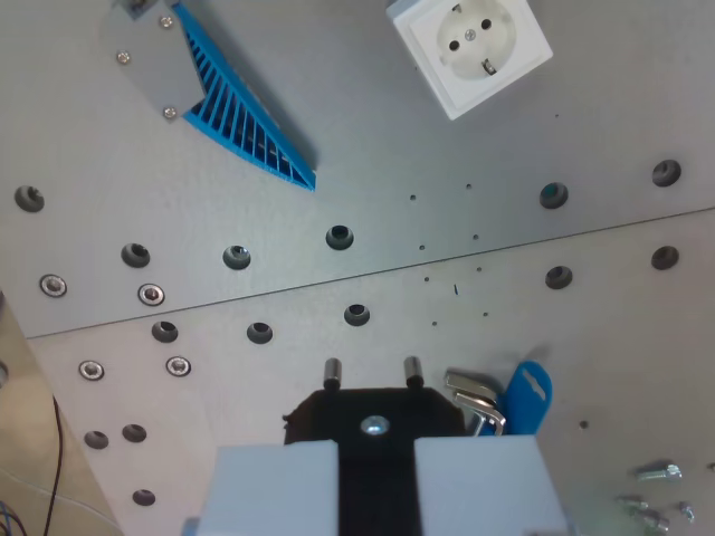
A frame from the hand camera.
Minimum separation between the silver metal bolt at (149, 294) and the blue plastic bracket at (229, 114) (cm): 12.5
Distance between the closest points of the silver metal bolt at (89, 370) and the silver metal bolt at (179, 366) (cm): 4.6
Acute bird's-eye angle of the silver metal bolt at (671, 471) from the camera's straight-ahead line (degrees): 80
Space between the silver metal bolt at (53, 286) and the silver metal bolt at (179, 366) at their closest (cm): 8.4
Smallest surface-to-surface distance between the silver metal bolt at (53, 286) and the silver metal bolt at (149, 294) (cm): 4.7
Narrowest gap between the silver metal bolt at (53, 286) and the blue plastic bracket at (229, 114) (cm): 15.9
